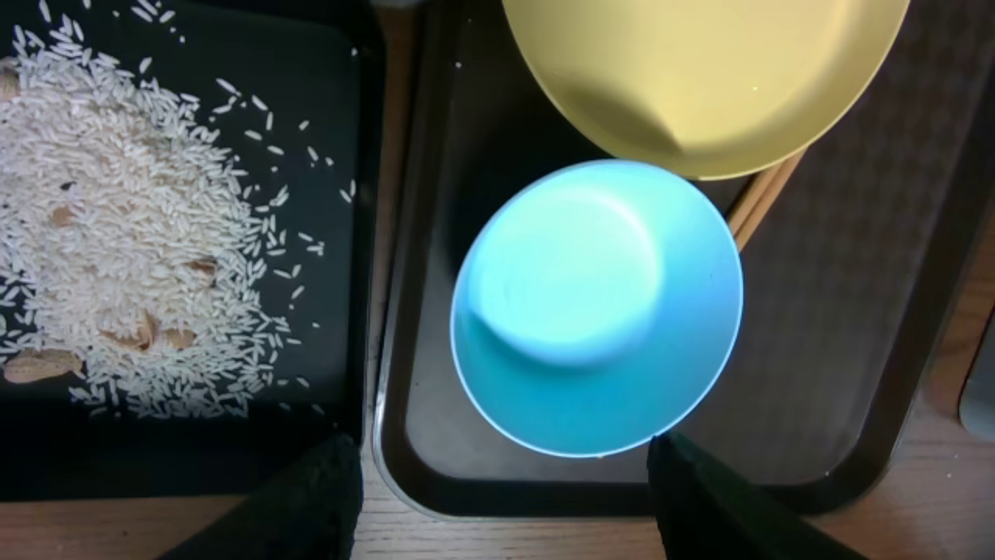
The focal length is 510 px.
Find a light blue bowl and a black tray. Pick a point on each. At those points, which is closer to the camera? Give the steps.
Light blue bowl: pixel (599, 296), depth ≈ 24.1 cm
Black tray: pixel (858, 249), depth ≈ 26.9 cm
Compare the depths: 24.1 < 26.9
Answer: light blue bowl
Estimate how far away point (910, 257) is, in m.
0.277
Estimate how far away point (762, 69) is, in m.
0.231
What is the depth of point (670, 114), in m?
0.228
